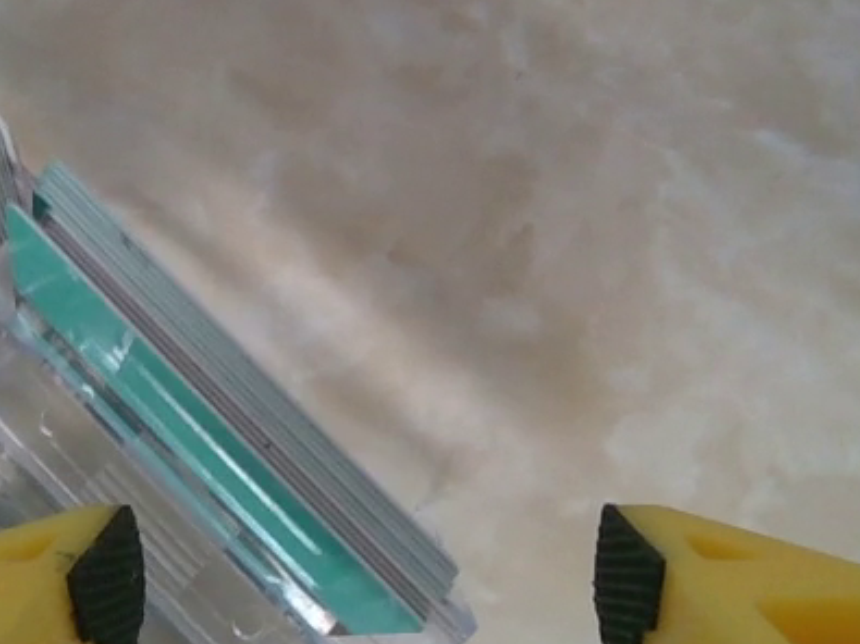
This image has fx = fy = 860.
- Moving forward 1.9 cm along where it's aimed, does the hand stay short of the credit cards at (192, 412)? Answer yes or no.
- yes
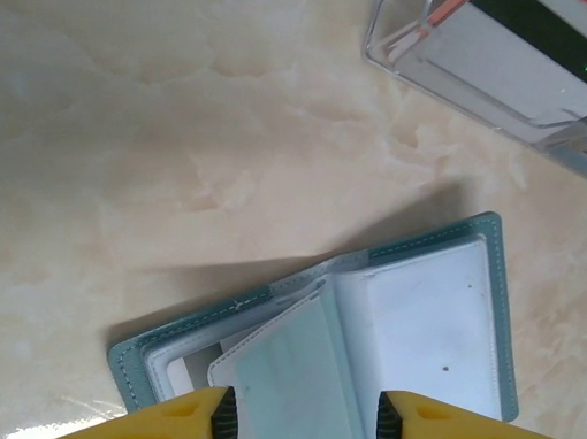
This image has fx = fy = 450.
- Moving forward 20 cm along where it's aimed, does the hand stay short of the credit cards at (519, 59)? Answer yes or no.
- no
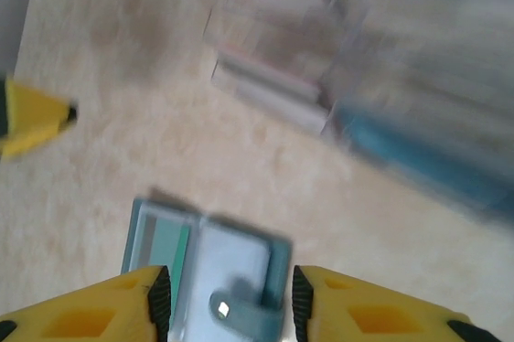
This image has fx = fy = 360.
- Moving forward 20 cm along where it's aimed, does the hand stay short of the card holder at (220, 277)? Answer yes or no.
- no
